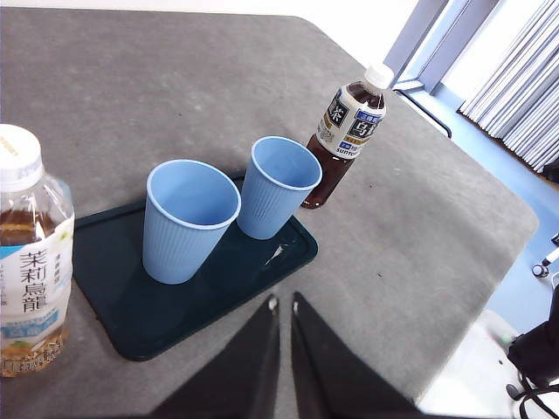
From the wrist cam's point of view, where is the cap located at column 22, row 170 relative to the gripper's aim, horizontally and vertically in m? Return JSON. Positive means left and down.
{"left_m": 0.124, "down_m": -0.023}
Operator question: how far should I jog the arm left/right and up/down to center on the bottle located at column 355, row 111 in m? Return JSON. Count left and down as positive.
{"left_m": -0.080, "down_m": -0.018}
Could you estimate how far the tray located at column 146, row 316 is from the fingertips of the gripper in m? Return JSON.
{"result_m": 0.290}
